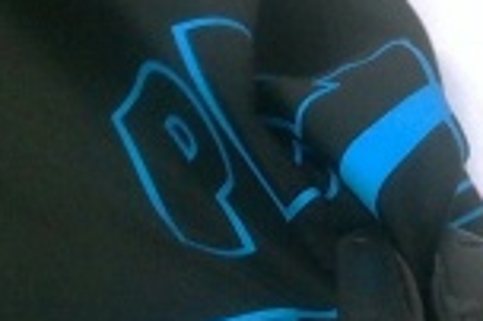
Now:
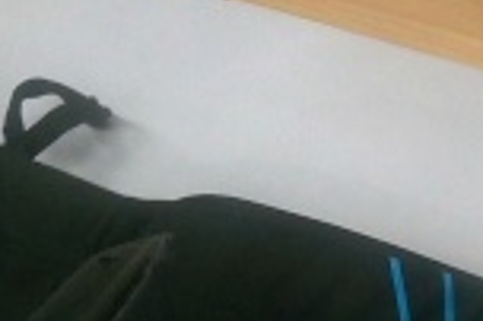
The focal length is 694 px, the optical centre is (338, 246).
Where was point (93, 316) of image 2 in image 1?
on the gripper
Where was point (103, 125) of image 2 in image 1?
out of view
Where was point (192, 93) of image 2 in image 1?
out of view
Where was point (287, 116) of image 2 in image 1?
out of view
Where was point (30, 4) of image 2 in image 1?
out of view
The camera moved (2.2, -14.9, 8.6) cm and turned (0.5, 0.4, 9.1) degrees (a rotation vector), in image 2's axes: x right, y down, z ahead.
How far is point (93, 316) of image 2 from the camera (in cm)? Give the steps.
Same point in image 1: it moves with the camera, so can't triangulate
Depth ≈ 7.7 cm
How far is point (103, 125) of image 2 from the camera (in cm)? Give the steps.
Same point in image 1: out of view, so can't triangulate
Depth ≈ 24.7 cm
